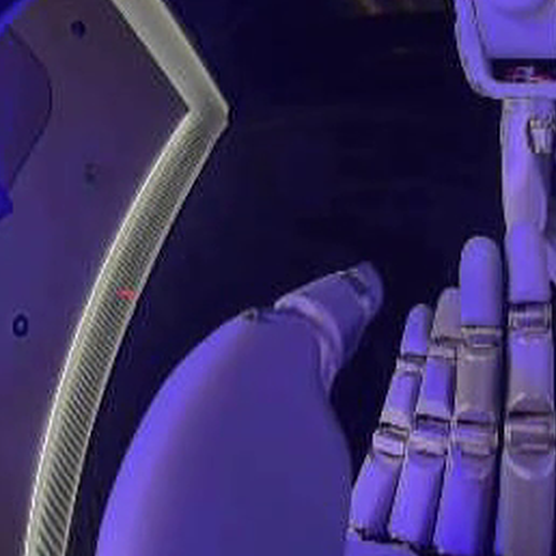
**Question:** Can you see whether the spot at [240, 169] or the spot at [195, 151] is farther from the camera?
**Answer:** the spot at [195, 151]

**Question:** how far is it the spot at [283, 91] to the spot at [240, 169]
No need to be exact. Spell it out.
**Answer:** sixty centimetres

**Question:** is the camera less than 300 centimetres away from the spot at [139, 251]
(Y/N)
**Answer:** Y

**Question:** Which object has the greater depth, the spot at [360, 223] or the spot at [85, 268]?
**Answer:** the spot at [85, 268]

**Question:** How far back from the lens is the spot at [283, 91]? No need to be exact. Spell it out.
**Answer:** one hundred seventy-eight centimetres

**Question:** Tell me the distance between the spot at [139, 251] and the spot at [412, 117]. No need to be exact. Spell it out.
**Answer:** one hundred thirty-two centimetres

